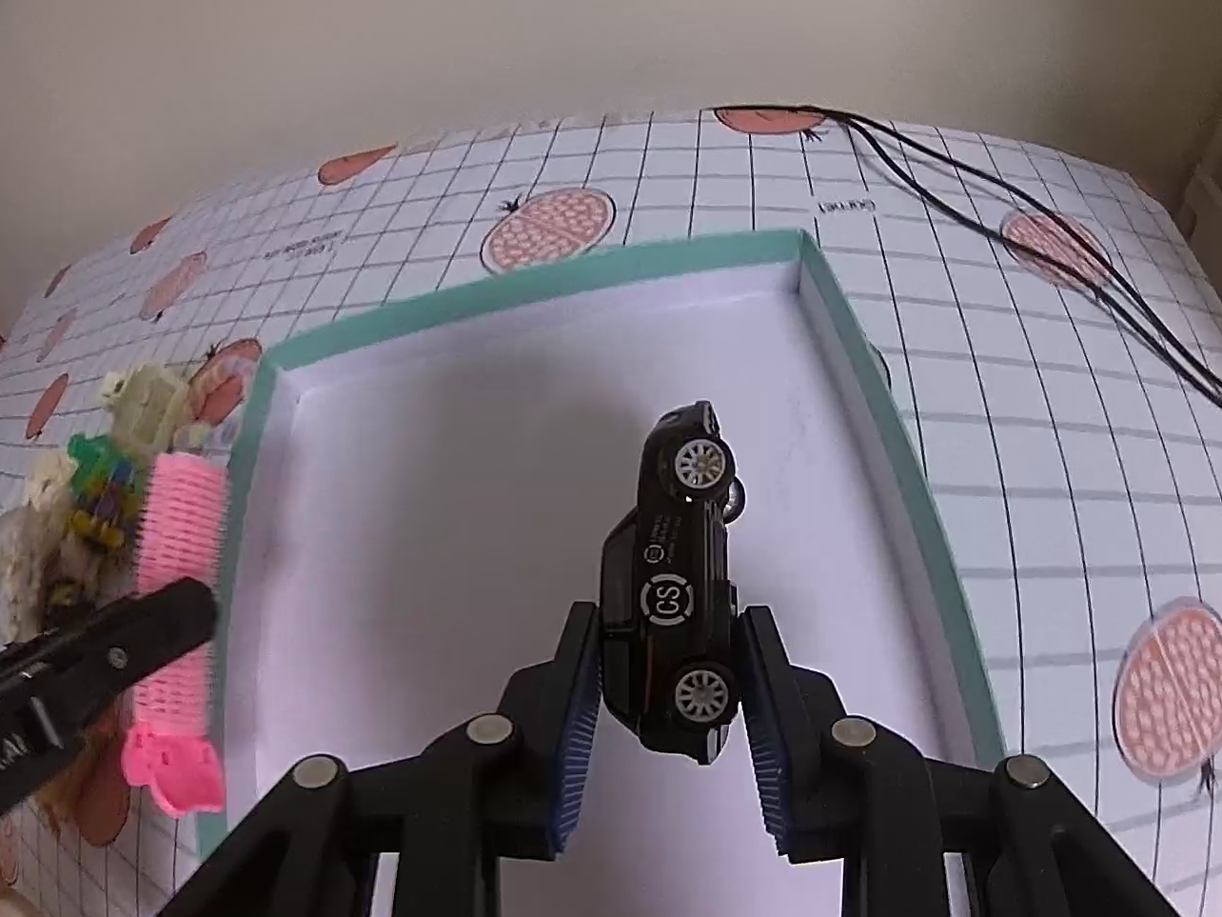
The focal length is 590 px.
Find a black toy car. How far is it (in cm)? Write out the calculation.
Pixel: (665, 592)
Edge pixels: (667, 751), (675, 411)
Span in pixels = √((675 − 667)² + (751 − 411)²) = 340 px
Actual span ≈ 6.6 cm
Distance from the camera = focal length × actual span / span in pixels = 590 × 6.6 / 340 = 11.5 cm
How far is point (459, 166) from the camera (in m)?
0.322
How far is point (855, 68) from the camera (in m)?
0.282
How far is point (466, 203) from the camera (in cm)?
30.0
